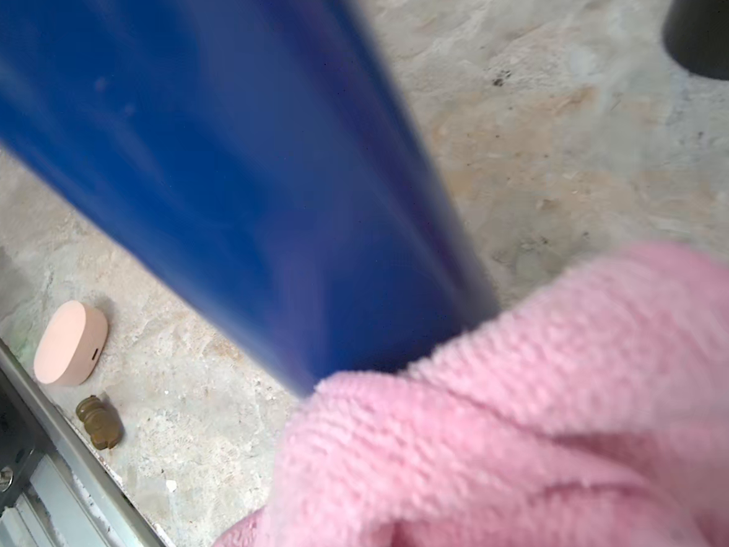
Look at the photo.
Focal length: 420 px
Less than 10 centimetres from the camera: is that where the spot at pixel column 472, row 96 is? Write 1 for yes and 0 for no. 0
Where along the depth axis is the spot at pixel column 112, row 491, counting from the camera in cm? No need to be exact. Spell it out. twenty-six centimetres
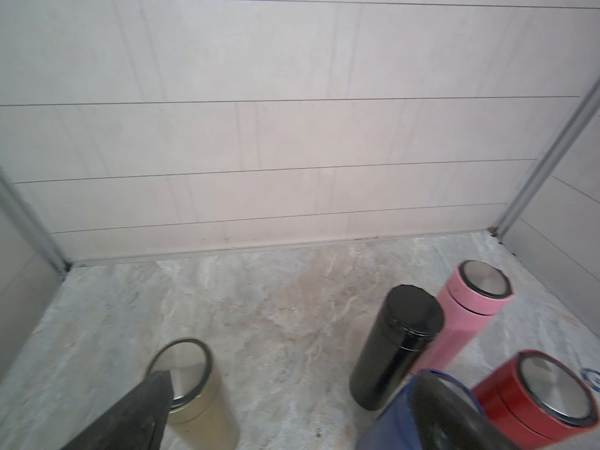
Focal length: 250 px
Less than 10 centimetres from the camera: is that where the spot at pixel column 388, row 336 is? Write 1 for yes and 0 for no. 0
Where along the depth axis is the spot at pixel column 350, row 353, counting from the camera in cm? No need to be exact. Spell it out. forty-six centimetres
